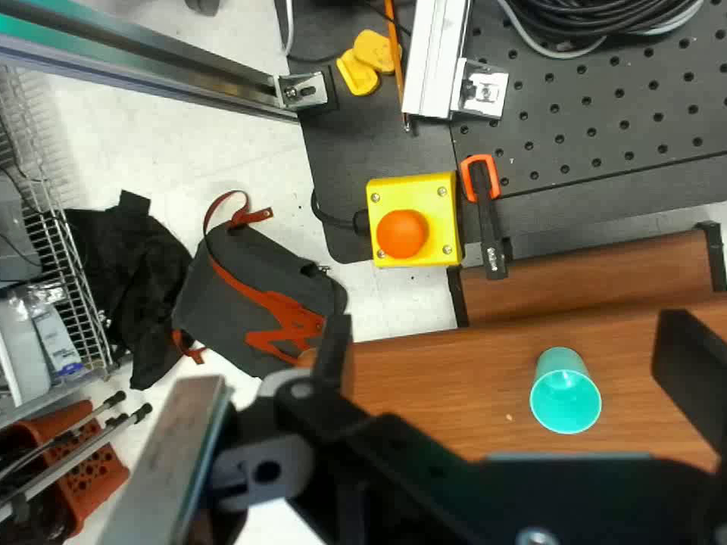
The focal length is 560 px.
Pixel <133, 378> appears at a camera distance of 56 in.
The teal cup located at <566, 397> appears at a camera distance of 16 in.
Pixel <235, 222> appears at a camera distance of 51 in.
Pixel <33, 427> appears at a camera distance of 52 in.
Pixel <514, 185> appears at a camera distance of 18 in.
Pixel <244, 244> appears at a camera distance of 49 in.
